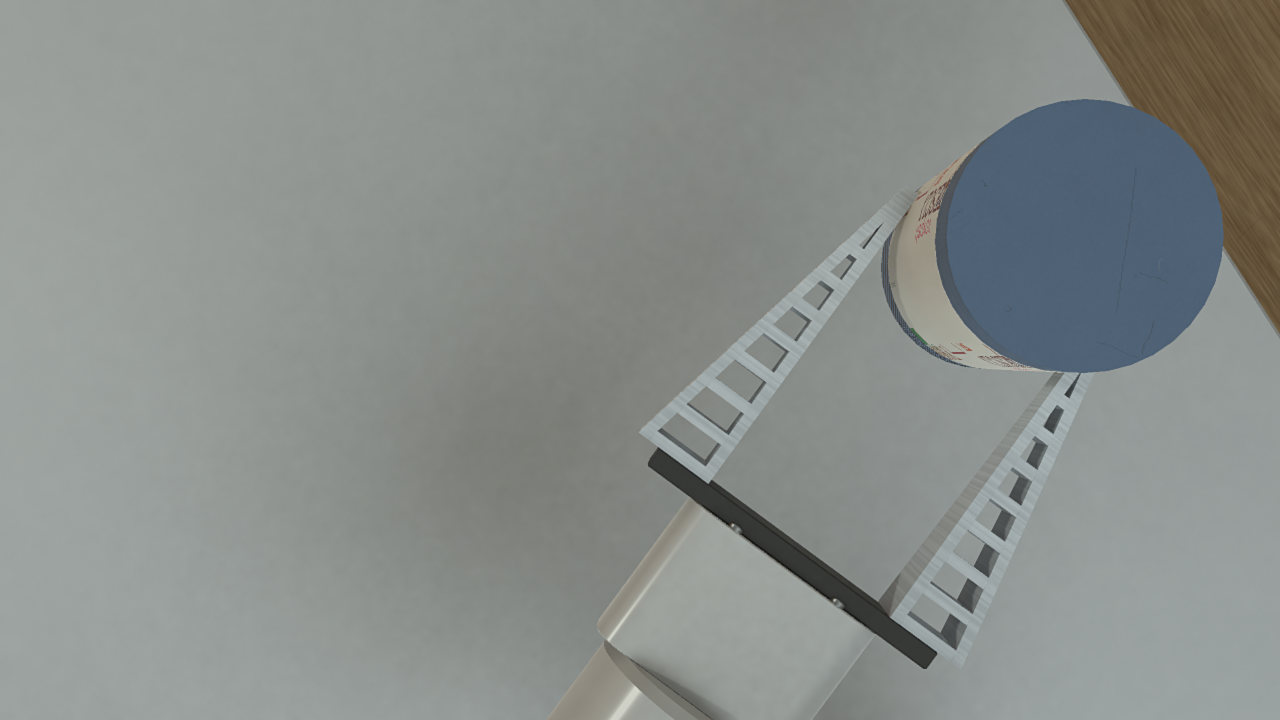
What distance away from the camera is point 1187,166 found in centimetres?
30.8

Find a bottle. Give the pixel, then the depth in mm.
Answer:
(1058,244), 309 mm

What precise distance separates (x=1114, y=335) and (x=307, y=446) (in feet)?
1.320

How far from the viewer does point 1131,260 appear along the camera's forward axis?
308 mm

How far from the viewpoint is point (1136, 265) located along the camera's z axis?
0.308 m

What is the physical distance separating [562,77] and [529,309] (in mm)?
105

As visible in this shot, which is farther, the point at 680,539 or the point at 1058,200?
the point at 680,539

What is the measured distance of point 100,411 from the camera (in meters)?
0.626

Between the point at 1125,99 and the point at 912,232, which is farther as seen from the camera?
the point at 1125,99

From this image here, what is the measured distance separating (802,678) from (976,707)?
248mm

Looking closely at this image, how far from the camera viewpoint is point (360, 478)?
24.29 inches

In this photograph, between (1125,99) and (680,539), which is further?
(1125,99)

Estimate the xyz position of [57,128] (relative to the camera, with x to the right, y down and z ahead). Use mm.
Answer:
(-265, -105, 636)

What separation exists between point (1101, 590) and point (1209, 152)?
2.979 ft

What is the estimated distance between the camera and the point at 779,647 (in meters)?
0.376

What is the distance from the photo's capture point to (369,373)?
62.0 cm

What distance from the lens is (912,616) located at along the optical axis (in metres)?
0.384

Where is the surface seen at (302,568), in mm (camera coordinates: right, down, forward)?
(-148, 92, 615)
